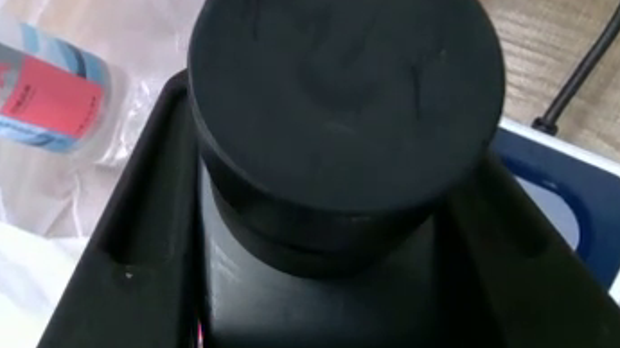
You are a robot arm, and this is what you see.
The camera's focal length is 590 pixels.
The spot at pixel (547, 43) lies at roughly 0.256 m from the camera.
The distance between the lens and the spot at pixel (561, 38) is 0.253 m.
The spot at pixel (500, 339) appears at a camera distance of 0.078 m.
